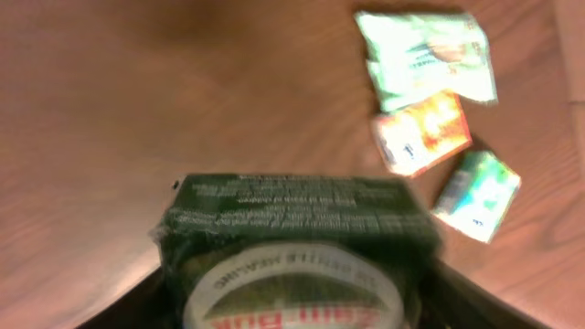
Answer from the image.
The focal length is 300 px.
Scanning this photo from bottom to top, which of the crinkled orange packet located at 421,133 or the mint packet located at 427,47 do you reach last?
the mint packet
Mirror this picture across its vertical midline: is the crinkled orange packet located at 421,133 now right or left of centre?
left
